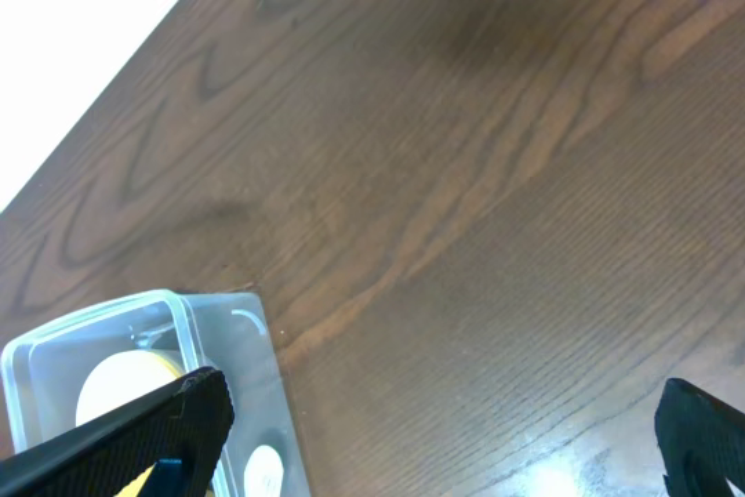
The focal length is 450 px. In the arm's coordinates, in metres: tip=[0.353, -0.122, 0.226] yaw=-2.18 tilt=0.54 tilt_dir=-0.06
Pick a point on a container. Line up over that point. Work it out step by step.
Container: pixel (200, 326)
Going straight down, the gripper lands at: (538, 303)
Offset right in the picture ≈ -0.217 m
Offset up in the picture ≈ -0.015 m
Picture right, in the arm's axes = (cos(yaw), sin(yaw)) = (cos(-2.18), sin(-2.18)) = (-0.572, -0.820)
Picture up, in the arm's axes = (-sin(yaw), cos(yaw)) = (0.820, -0.572)
Move = offset right · picture right + offset up · picture up = -0.217 · (-0.572, -0.820) + (-0.015) · (0.820, -0.572) = (0.112, 0.187) m
New position = tip + move = (0.353, -0.122) + (0.112, 0.187) = (0.465, 0.065) m
Length of the move = √(0.112² + 0.187²) = 0.218 m
Lined up before moving (within 0.02 m)? 0.218 ≥ 0.02, so no
